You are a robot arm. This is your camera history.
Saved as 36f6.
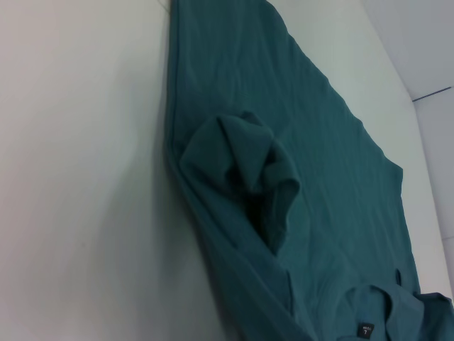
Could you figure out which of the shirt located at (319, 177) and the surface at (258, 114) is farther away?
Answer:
the shirt located at (319, 177)
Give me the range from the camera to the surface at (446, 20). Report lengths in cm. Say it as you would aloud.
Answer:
ninety-one centimetres
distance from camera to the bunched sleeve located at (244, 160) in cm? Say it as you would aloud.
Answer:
twenty-two centimetres
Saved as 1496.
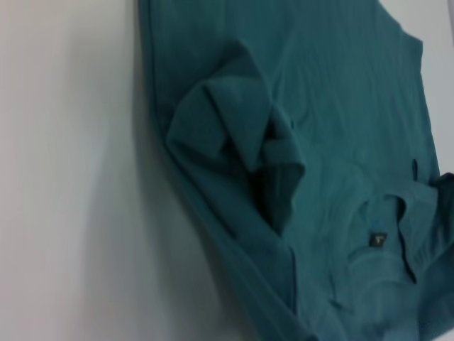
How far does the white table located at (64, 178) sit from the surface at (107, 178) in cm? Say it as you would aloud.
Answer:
two centimetres
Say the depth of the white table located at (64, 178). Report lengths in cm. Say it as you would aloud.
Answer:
eighteen centimetres
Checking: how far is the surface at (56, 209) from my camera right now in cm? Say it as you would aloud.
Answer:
eighteen centimetres
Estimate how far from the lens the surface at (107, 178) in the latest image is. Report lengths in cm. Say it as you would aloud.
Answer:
twenty centimetres
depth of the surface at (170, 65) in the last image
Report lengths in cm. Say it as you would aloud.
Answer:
twenty-five centimetres
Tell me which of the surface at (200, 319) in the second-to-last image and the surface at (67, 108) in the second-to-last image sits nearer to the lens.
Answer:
the surface at (67, 108) in the second-to-last image
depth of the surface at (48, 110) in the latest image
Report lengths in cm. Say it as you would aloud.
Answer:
eighteen centimetres
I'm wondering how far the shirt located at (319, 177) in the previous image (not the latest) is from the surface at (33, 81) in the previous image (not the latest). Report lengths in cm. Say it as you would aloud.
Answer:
thirty centimetres
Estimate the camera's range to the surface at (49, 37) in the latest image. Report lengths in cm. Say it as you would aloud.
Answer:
nineteen centimetres
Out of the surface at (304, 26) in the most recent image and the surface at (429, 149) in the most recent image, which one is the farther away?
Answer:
the surface at (429, 149) in the most recent image
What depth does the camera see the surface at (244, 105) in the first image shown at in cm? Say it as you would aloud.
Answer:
thirty-four centimetres
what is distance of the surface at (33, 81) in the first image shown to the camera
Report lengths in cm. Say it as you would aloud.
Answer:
nineteen centimetres
